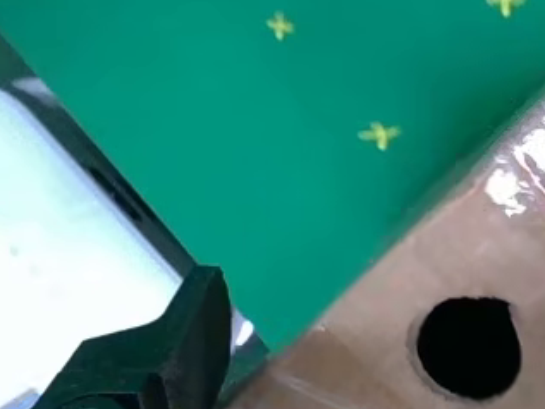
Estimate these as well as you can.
1. the camera and the surface at (x=337, y=155) more than 200 millimetres apart? Answer yes or no.
Yes
2. Camera distance of the surface at (x=246, y=50), in mm? Roughly is fine. Say it as you would aloud.
Three hundred seventy-four millimetres
3. The surface at (x=214, y=241) is less than 900 millimetres from camera, true? Answer yes or no.
Yes
4. In the actual world, the surface at (x=214, y=241) is how far from the surface at (x=337, y=155), in mm? Roughly is fine. Say it as you would aloud.
Eighty-seven millimetres
